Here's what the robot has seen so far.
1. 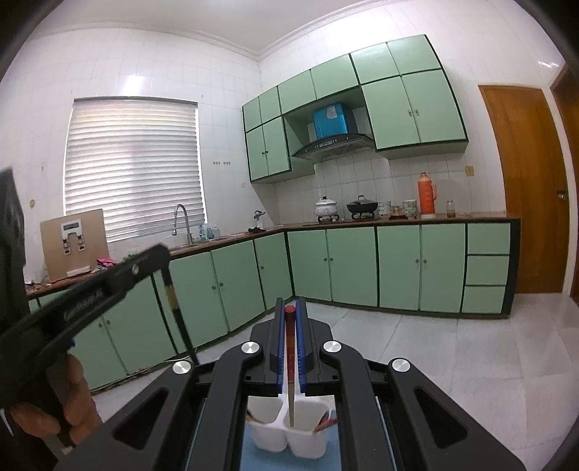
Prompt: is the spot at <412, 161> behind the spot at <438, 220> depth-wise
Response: yes

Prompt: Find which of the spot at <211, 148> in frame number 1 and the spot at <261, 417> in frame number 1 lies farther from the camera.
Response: the spot at <211, 148> in frame number 1

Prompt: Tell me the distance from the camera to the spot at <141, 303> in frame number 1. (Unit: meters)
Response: 1.20 meters

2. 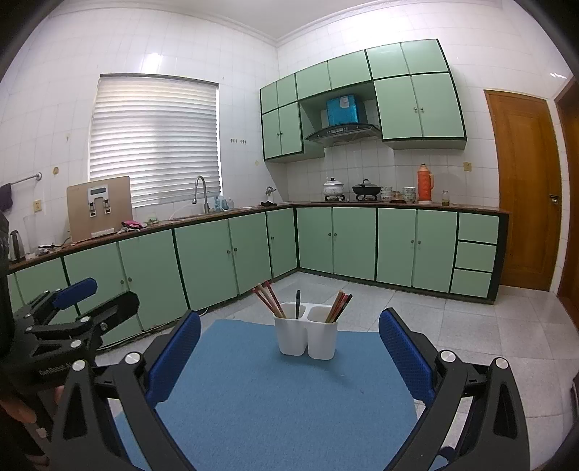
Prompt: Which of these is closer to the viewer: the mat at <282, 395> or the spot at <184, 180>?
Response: the mat at <282, 395>

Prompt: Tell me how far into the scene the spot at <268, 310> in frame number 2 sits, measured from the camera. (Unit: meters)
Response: 1.77 meters

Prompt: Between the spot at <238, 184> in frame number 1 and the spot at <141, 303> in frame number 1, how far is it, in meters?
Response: 1.75 meters

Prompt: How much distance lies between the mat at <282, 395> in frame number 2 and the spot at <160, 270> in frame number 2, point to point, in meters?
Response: 1.38 meters

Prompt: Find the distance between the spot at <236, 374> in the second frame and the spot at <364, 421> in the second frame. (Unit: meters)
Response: 0.31 meters

